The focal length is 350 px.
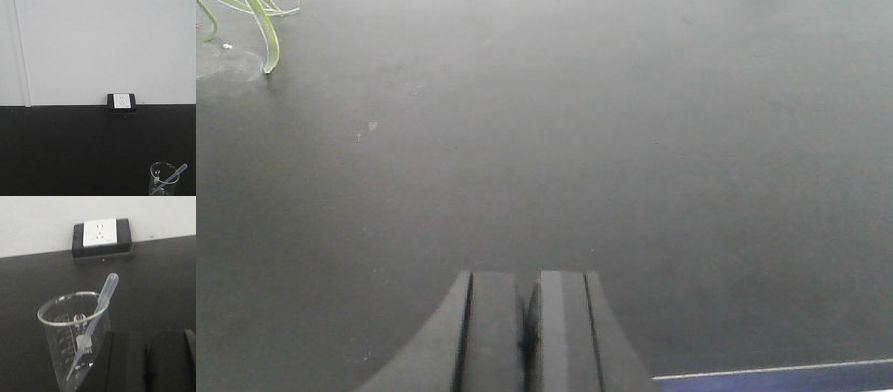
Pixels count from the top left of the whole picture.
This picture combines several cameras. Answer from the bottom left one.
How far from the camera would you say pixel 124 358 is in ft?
0.333

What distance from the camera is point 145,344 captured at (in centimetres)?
10.8

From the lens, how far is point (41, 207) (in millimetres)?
916

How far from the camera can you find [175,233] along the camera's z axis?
899mm

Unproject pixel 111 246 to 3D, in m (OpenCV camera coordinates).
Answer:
(0.032, -0.116, 0.852)

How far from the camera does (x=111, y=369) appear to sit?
98 mm

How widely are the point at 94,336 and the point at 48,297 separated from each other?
12.91 inches

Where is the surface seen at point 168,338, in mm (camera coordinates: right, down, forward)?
(22, 14, 110)

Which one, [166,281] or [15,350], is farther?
[166,281]

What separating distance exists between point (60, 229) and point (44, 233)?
4.5 cm

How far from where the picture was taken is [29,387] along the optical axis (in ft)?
1.428

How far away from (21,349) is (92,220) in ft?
1.597

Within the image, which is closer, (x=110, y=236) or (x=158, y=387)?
(x=158, y=387)

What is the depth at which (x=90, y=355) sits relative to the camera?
1.211 feet

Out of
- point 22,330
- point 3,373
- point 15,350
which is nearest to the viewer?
point 3,373

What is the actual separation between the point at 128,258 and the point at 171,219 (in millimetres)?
183

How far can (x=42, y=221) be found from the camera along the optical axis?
3.059 ft
